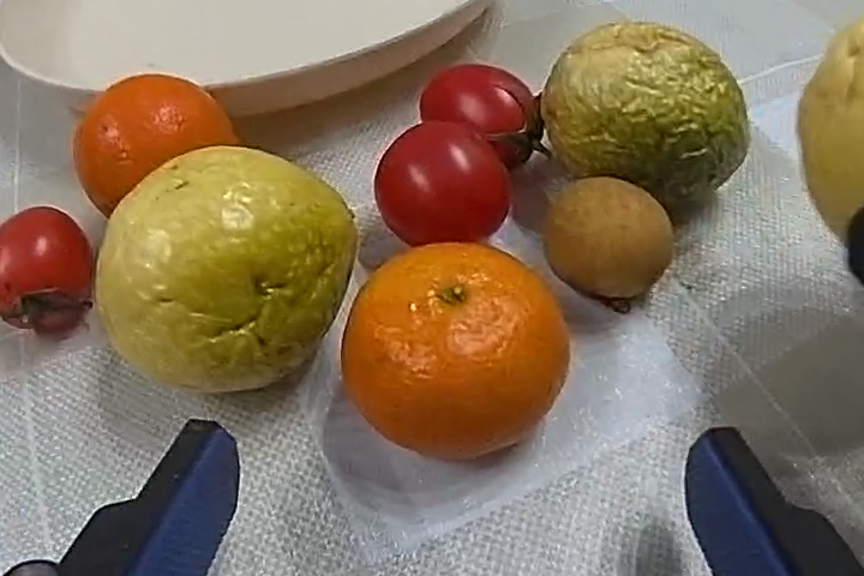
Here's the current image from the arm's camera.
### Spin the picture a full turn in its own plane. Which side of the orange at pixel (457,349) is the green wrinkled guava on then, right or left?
right

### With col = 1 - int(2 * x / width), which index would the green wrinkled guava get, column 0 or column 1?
column 0

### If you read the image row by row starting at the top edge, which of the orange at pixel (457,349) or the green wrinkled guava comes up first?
the green wrinkled guava

